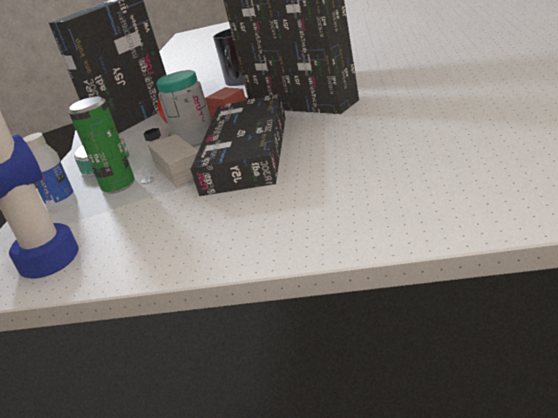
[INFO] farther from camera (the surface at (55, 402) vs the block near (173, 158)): surface at (55, 402)
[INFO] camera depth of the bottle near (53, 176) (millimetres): 785
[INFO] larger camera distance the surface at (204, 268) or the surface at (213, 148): surface at (213, 148)
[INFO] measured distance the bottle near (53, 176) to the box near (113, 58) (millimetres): 323
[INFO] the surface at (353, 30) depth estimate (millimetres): 1322
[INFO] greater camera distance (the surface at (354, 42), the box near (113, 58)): surface at (354, 42)
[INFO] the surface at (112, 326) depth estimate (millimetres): 1571
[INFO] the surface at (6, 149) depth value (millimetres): 596
